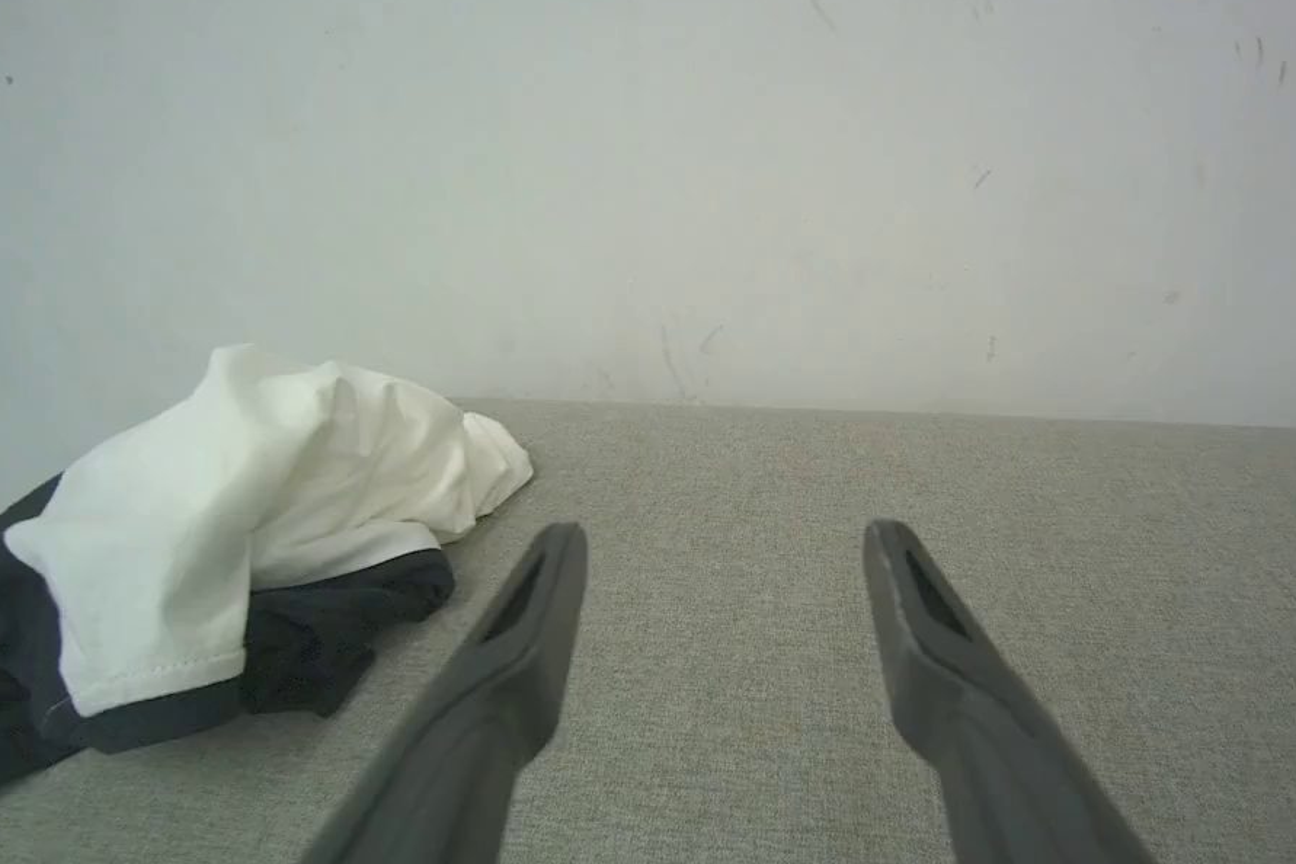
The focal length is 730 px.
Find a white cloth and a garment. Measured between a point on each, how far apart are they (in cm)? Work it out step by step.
White cloth: at (312, 469), depth ≈ 26.7 cm
Garment: at (169, 597), depth ≈ 21.2 cm
Offset across the image ≈ 3.8 cm
Depth offset = 26.7 - 21.2 = 5.5 cm
Straight-line distance = sqrt(offset across the image^2 + depth offset^2) = sqrt(3.8^2 + 5.5^2) = 6.7 cm
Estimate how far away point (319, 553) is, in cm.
26.9
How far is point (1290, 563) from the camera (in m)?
0.32
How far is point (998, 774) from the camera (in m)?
0.07
